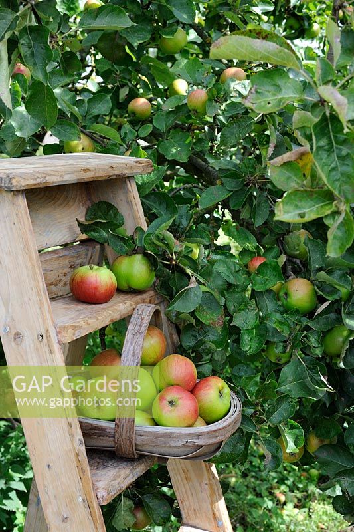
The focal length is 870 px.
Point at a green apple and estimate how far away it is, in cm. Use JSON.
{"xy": [212, 398], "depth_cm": 124.5}
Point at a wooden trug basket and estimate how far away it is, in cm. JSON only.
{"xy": [149, 434], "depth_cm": 117.5}
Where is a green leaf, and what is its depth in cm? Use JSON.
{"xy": [255, 48], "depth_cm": 101.5}
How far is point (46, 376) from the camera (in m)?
1.134
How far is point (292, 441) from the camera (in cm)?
134.9
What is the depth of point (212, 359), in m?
1.426
